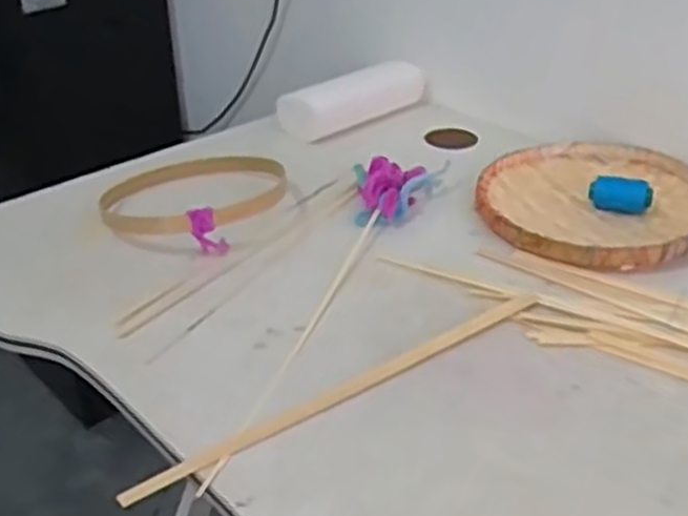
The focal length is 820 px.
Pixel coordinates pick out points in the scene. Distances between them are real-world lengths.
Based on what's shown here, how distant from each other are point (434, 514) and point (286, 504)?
3.34 inches

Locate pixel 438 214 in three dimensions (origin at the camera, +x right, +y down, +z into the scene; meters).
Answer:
(0.088, -0.041, 0.772)

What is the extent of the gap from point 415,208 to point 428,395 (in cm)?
26.4

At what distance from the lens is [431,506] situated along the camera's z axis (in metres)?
0.48

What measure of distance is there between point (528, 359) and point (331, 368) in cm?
14.2

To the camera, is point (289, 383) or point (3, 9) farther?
point (3, 9)

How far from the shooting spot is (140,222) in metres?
0.73

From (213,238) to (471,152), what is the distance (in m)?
0.32

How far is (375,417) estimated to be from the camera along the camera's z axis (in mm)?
540

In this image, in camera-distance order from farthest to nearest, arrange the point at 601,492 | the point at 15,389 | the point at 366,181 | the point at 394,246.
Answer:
the point at 15,389, the point at 366,181, the point at 394,246, the point at 601,492

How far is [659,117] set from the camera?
997 millimetres

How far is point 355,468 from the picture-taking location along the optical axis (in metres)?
0.51

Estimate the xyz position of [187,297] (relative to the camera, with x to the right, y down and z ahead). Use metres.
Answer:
(-0.126, 0.032, 0.660)

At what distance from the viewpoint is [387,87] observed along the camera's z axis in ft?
3.11

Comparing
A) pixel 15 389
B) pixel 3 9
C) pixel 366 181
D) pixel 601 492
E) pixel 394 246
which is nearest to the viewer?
pixel 601 492

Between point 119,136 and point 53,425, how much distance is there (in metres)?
0.56

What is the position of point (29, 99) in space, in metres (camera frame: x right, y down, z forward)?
(-0.532, -0.269, 1.364)

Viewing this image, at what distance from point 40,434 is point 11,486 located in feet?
0.44

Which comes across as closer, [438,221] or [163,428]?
[163,428]

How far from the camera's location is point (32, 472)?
1442mm

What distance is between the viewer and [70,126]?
4.644ft

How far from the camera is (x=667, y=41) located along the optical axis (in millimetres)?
996

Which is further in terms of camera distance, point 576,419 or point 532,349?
point 532,349
